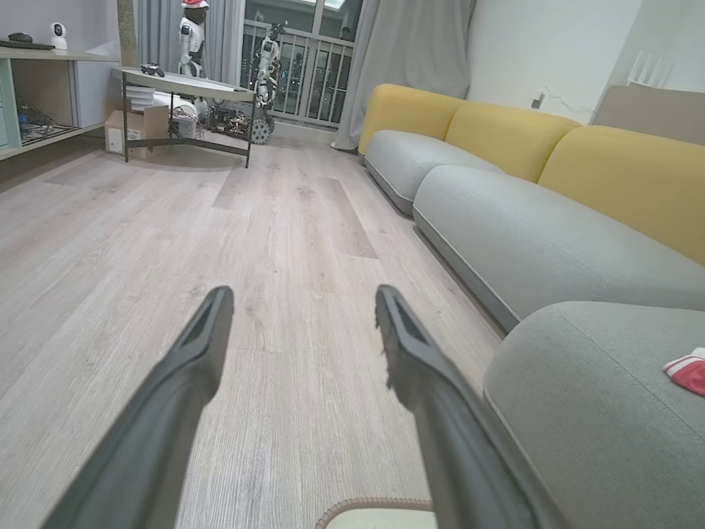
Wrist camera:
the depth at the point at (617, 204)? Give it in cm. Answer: ~148.3 centimeters.
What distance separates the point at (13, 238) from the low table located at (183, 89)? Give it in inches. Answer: ~43.9 inches.
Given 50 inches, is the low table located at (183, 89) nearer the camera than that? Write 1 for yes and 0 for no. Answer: 0
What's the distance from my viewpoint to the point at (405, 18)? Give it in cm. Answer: ~316.0 centimeters.
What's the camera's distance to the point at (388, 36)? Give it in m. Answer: ~3.189 meters.
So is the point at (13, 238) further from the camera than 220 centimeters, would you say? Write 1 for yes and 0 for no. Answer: 0
